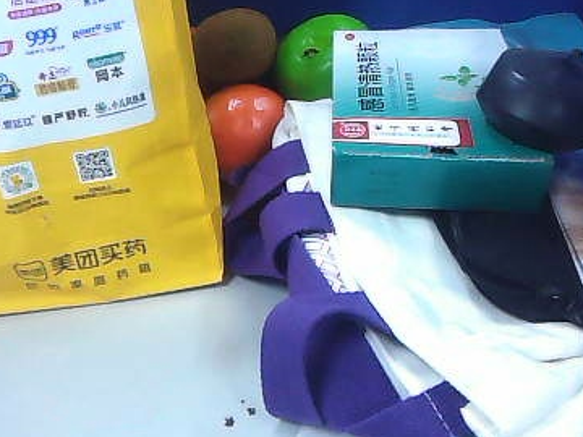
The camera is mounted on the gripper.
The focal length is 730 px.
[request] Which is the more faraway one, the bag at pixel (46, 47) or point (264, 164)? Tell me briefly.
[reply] Point (264, 164), by depth.
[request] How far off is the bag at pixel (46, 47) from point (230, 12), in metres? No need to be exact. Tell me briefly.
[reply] Somewhere around 0.22 m.
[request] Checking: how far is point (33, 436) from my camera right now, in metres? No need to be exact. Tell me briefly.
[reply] 0.35 m from the camera.
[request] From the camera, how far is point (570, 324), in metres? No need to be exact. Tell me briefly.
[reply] Approximately 0.34 m.
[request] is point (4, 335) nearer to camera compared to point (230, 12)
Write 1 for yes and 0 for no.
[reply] 1
